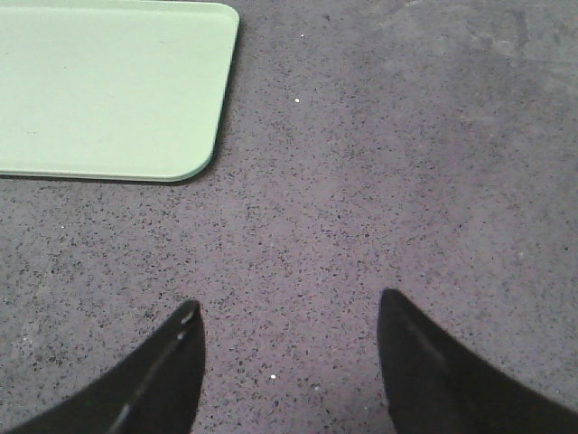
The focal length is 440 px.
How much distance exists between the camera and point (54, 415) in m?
0.07

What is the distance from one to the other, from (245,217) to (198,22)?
0.918 feet

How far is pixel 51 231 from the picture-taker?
342mm

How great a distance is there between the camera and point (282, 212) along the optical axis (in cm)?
35.4

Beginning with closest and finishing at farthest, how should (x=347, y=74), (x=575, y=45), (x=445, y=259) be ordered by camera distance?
1. (x=445, y=259)
2. (x=347, y=74)
3. (x=575, y=45)

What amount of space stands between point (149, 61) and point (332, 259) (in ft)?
0.97

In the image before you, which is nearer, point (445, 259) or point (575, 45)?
point (445, 259)

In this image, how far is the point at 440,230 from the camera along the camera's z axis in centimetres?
34.4

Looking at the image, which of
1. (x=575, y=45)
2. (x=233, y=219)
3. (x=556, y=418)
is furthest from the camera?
(x=575, y=45)

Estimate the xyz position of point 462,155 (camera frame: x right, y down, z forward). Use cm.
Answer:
(15.4, -4.5, 39.1)

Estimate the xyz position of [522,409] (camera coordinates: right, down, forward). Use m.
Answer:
(0.034, 0.029, 0.064)

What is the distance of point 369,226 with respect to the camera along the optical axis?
346 mm

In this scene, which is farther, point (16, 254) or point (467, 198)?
point (467, 198)

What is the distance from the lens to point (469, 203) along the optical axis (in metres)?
0.36

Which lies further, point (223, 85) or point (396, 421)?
point (223, 85)

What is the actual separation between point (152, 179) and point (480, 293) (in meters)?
0.26

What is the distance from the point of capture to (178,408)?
8.9 centimetres

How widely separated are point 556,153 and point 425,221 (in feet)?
0.48

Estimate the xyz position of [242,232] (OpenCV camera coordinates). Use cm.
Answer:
(-3.4, 2.0, 34.2)

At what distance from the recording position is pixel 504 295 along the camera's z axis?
311 millimetres

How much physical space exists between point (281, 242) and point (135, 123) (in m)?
0.19

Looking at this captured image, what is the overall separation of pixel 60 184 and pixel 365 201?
0.823 ft

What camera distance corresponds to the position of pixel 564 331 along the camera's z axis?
0.30 metres
